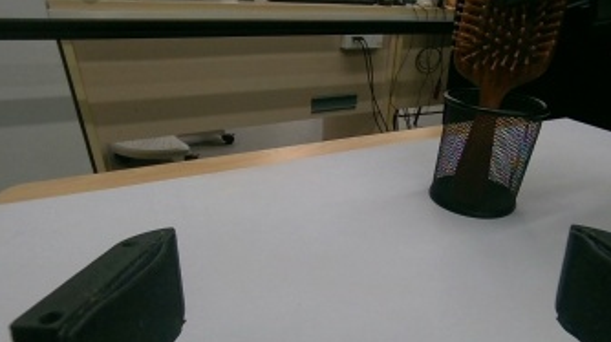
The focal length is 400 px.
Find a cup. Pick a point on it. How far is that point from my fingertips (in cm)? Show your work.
Where the fingertips would meet: pixel (361, 244), depth: about 11.4 cm
Cup: pixel (491, 136), depth: about 33.0 cm
Ahead = object depth - fingertip depth = 33.0 - 11.4 = 21.6 cm
Right of the fingertips: about 12.7 cm
Down from the fingertips: about -7.6 cm
Total distance = sqrt(ahead^2 + right^2 + down^2) = sqrt(21.6^2 + 12.7^2 + (-7.6)^2) = 26.2 cm
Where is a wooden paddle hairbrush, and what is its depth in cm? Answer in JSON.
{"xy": [505, 32], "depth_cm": 32.7}
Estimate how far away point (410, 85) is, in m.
1.705
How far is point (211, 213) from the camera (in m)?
0.352
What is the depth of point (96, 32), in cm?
91.2
